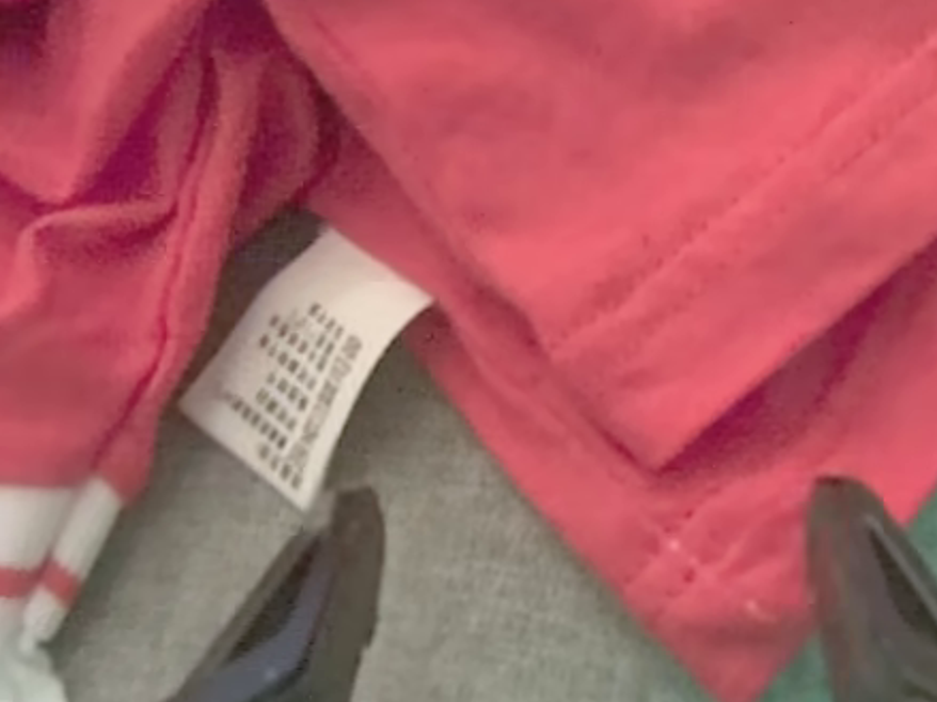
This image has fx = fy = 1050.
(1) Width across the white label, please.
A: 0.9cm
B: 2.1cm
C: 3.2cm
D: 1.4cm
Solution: C
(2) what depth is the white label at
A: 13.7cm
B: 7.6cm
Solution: A
